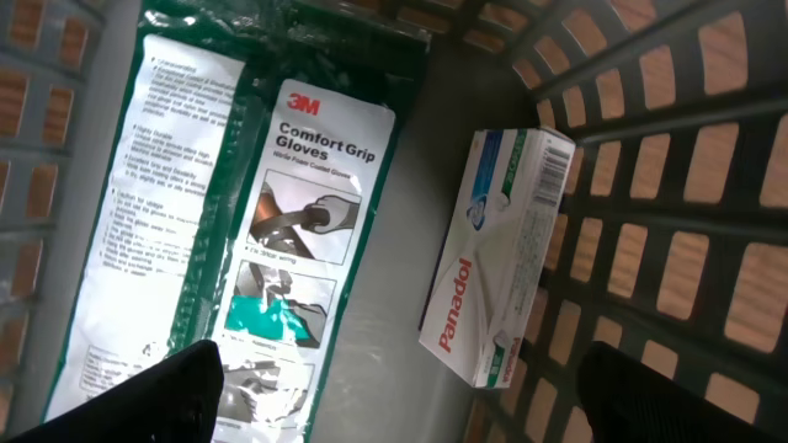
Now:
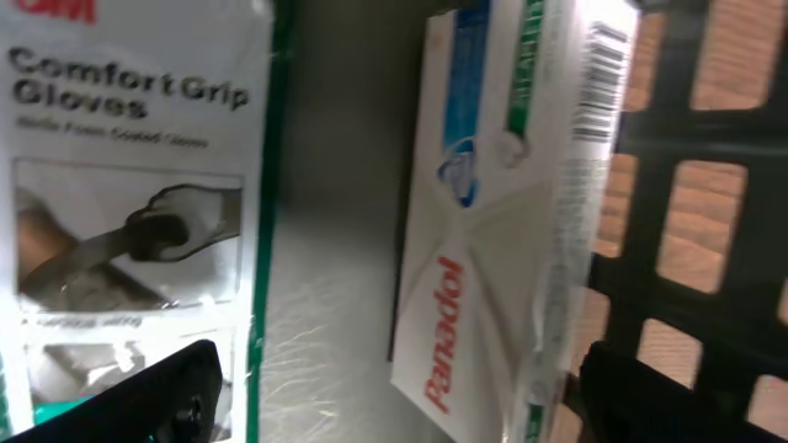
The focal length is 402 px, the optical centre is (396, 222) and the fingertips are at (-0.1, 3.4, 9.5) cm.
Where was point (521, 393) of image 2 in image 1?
[491, 335]
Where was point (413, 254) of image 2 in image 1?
[445, 258]
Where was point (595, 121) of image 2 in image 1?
[547, 194]
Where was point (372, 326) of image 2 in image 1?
[413, 306]
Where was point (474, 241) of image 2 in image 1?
[479, 249]
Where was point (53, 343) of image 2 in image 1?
[254, 262]
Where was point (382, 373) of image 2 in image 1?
[414, 336]
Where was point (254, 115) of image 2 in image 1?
[375, 166]
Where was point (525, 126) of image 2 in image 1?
[510, 191]
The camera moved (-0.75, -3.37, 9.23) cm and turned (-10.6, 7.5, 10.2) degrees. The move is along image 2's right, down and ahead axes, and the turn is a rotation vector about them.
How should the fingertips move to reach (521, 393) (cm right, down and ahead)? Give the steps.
Match in image 1: (491, 335)
Lens distortion: small
Without the rotation = (491, 335) rotated by (10.6, -7.5, -10.2) degrees = (446, 244)
Disparity in y = 244 - 393 = -149 px
Pixels from centre = 244 - 222 = 22 px
Depth = (focal length * move down - pixels from centre * move ahead) / disparity = (402 * (-3.37) - 22 * 9.23) / (-149) = (-1354.74 - 203.06) / (-149) = -1557.8 / (-149) = 10.5 cm
Right of the camera = (x - centre x) * depth / focal length = (521 - 396) * 10.5 / 402 = 3.3 cm
Down from the camera = (y - centre y) * depth / focal length = (393 - 222) * 10.5 / 402 = 4.5 cm
From the fingertips = (right, down, depth) - fingertips = (3.3, 4.5, 10.5) - (-0.1, 3.4, 9.5) = (3.4, 1.1, 1.0) cm
Between the fingers? maybe
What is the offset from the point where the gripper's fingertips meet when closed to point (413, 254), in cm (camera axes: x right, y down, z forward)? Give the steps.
Match in image 1: (445, 258)
Lens distortion: small
Without the rotation = (445, 258) rotated by (10.6, -7.5, -10.2) degrees = (391, 179)
Disparity in y = 179 - 254 = -75 px
Pixels from centre = 179 - 222 = -43 px
Depth = (focal length * move down - pixels from centre * move ahead) / disparity = (402 * (-3.37) - (-43) * 9.23) / (-75) = (-1354.74 - (-396.89)) / (-75) = -957.85 / (-75) = 12.8 cm
Right of the camera = (x - centre x) * depth / focal length = (413 - 396) * 12.8 / 402 = 0.5 cm
Down from the camera = (y - centre y) * depth / focal length = (254 - 222) * 12.8 / 402 = 1.0 cm
From the fingertips = (right, down, depth) - fingertips = (0.5, 1.0, 12.8) - (-0.1, 3.4, 9.5) = (0.6, -2.4, 3.3) cm
Between the fingers? no
